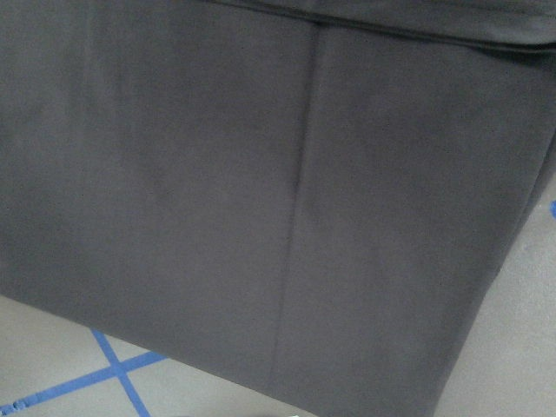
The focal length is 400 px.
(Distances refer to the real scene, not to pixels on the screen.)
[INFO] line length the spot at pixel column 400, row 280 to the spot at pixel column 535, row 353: 9.0cm
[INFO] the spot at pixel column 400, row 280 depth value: 25.4cm
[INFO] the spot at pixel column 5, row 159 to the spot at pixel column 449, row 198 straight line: 32.2cm
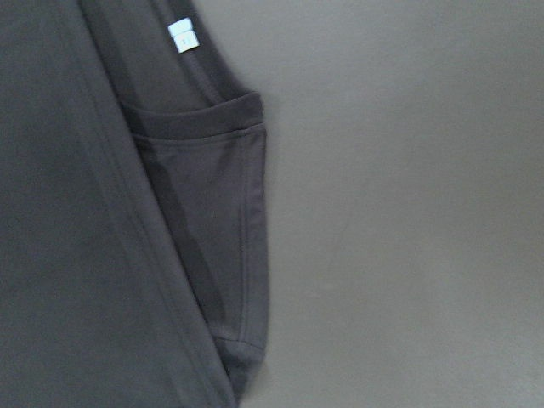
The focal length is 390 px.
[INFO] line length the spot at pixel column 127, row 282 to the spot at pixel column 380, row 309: 15.9cm
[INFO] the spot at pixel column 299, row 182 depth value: 23.3cm
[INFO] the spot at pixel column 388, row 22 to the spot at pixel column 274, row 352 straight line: 20.4cm
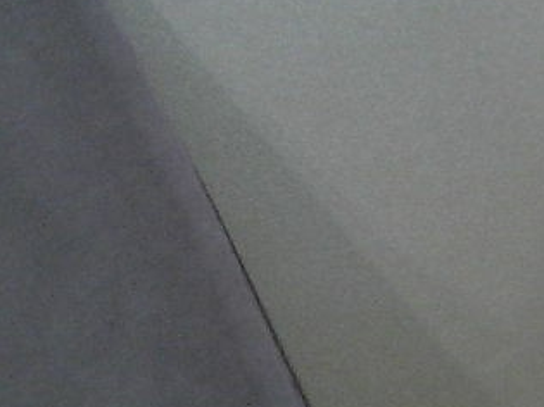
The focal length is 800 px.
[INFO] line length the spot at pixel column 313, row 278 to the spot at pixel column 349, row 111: 4.4cm
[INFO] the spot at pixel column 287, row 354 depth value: 19.8cm
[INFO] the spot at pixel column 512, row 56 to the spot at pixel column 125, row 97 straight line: 10.0cm
